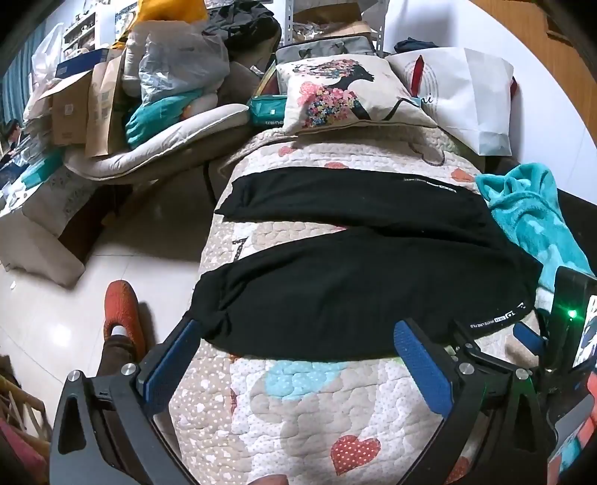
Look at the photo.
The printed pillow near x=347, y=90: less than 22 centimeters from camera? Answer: No
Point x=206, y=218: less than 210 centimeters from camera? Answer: Yes
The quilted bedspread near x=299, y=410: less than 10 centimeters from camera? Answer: No
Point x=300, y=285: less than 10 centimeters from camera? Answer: No
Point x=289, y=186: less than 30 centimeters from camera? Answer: No
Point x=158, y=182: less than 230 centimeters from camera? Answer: Yes
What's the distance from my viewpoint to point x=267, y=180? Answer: 41.1 centimeters
